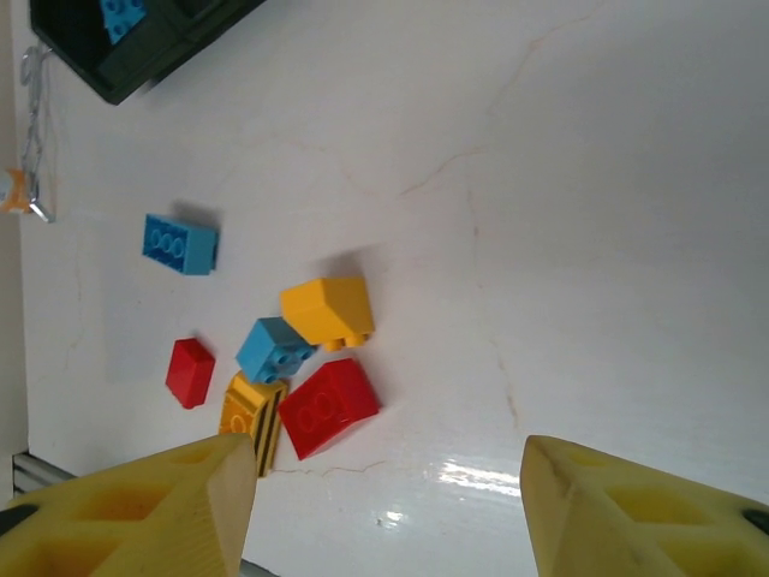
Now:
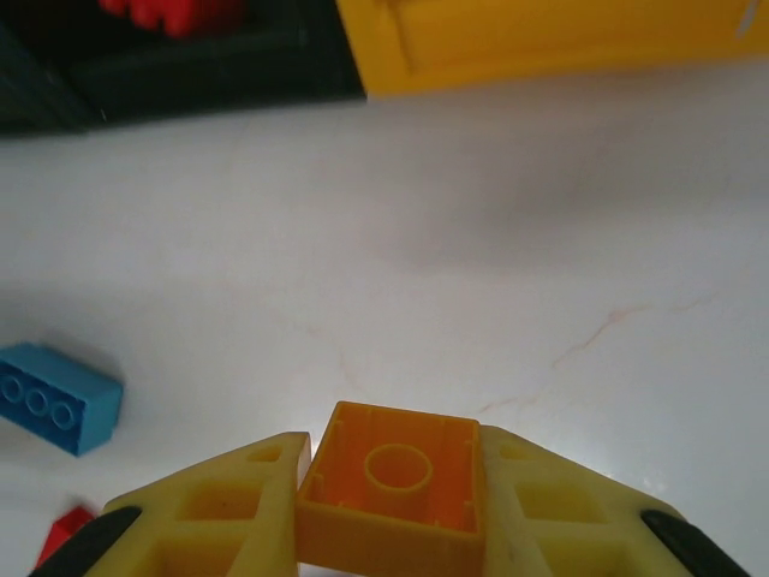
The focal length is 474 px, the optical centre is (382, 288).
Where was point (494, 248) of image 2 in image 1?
[437, 29]
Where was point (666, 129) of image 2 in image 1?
out of view
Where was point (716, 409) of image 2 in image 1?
[637, 98]
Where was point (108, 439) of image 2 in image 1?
[207, 274]
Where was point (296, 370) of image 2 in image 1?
[315, 183]
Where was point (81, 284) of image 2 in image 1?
[200, 167]
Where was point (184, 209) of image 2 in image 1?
[252, 89]
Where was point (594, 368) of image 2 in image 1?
[522, 99]
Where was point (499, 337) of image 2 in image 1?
[447, 101]
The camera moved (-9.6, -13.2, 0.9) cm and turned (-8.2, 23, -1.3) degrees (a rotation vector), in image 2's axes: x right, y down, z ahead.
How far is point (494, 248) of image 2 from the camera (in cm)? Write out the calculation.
Same point in image 1: (437, 29)
Lens distortion: small
Corrected for the turn = (437, 29) rotated by (8.2, -23, 1.3) degrees = (246, -80)
Shift in y = -80 − 248 = -328 px
Pixels from centre = -80 − 288 = -368 px
Depth = (focal length × move down − pixels from centre × move ahead) ÷ shift = (474 × (-13.2) − (-368) × 0.9) ÷ (-328) = (-6256.8 − (-331.2)) ÷ (-328) = -5925.6 ÷ (-328) = 18.1 cm
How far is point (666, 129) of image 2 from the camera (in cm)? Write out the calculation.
Same point in image 1: out of view, so can't triangulate
Estimated depth ≈ 15.9 cm
